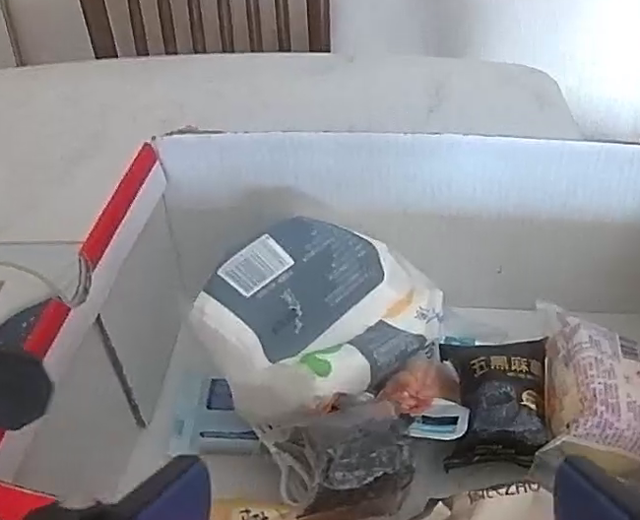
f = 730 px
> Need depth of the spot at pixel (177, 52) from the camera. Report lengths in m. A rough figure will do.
Estimated at 1.33 m.
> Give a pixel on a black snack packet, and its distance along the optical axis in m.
(500, 402), 0.32 m
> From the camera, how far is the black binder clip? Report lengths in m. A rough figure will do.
No black binder clip in view, so I can't say.
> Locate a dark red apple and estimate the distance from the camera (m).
I'd need a view that shows the dark red apple, and this one doesn't.
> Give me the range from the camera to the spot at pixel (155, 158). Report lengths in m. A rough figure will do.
Its depth is about 0.37 m.
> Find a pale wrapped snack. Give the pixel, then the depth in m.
(617, 402), 0.28 m
